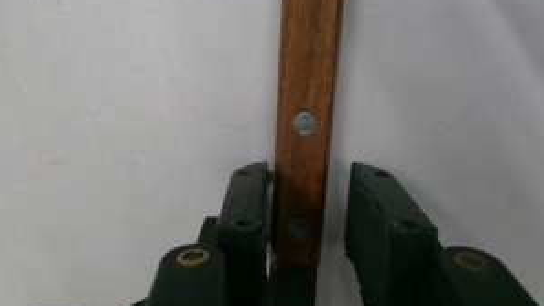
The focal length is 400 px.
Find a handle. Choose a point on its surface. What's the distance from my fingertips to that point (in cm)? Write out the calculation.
Where the fingertips would meet: at (300, 188), depth ≈ 11.2 cm
Handle: at (306, 83), depth ≈ 8.6 cm
Forward = object depth − fingertip depth = 8.6 − 11.2 = -2.6 cm
Right of the fingertips ≈ -0.1 cm
Down from the fingertips ≈ -2.4 cm
Distance = √(forward² + right² + down²) = √((-2.6)² + (-0.1)² + (-2.4)²) = 3.5 cm
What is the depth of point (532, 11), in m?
0.10
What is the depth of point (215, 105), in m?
0.11
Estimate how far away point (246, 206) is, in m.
0.07
